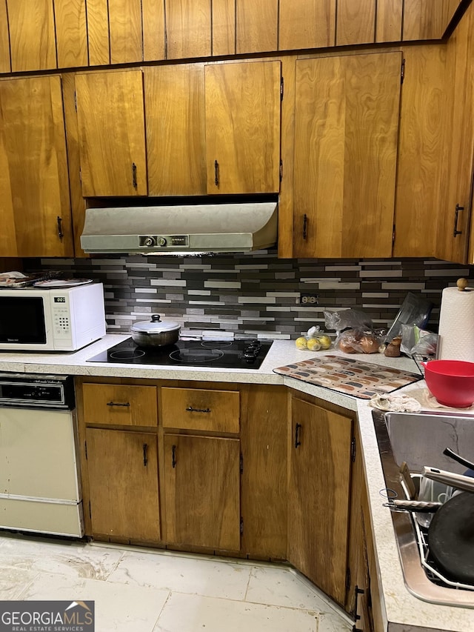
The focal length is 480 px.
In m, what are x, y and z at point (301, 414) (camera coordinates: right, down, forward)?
(0.26, 0.40, 1.93)

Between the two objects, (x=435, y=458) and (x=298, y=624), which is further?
(x=298, y=624)

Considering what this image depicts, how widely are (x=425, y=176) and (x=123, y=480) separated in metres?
1.88

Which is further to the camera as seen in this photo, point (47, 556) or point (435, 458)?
point (47, 556)

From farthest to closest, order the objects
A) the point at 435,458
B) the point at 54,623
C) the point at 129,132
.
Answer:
the point at 129,132
the point at 54,623
the point at 435,458

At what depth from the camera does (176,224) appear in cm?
208

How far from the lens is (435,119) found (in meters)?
1.93

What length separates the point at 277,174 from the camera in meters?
2.09

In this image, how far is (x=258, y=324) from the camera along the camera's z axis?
2537mm

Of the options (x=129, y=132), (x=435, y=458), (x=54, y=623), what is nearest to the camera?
(x=435, y=458)

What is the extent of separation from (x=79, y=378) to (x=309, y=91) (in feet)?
5.27

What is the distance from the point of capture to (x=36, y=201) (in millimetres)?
2344

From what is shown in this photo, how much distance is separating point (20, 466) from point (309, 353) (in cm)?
148

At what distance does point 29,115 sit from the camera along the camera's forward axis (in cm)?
228

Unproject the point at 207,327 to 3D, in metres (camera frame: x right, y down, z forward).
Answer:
(-0.16, 0.06, 2.60)

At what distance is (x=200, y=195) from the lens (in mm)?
2199

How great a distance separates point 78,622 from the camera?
189 cm

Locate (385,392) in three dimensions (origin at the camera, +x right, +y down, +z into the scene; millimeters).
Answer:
(533, 274, 1706)

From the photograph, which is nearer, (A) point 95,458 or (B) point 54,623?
(B) point 54,623

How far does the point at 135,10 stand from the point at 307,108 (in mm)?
874

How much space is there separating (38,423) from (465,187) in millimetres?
2019

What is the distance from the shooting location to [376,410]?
1525 mm

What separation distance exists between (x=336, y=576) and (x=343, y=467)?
455mm
